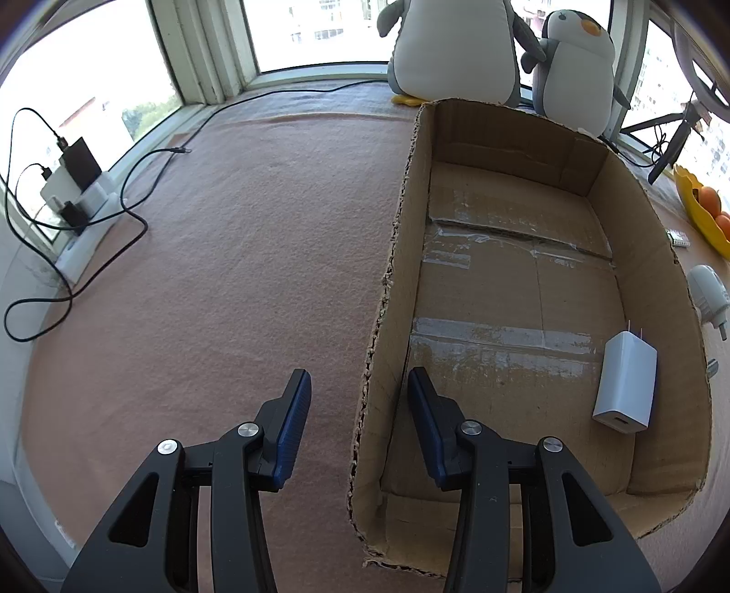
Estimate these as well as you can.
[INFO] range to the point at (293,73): 37.8 centimetres
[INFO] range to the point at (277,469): 6.7 centimetres
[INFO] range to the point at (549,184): 19.3 centimetres
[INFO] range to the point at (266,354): 14.4 centimetres
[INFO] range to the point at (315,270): 16.9 centimetres
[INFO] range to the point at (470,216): 17.5 centimetres
